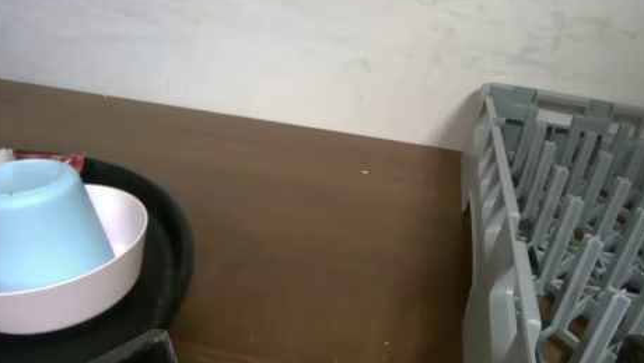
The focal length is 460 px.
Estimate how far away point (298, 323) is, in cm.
32.4
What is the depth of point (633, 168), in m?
0.526
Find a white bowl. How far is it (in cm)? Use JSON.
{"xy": [39, 310], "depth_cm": 26.5}
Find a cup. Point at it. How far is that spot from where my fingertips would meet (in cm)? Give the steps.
Where the fingertips would meet: pixel (388, 356), depth ≈ 9.5 cm
Cup: pixel (39, 244), depth ≈ 26.2 cm
Forward = object depth - fingertip depth = 26.2 - 9.5 = 16.7 cm
Right of the fingertips ≈ -20.3 cm
Down from the fingertips ≈ -0.2 cm
Distance = √(forward² + right² + down²) = √(16.7² + (-20.3)² + (-0.2)²) = 26.3 cm
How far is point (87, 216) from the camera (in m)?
0.283
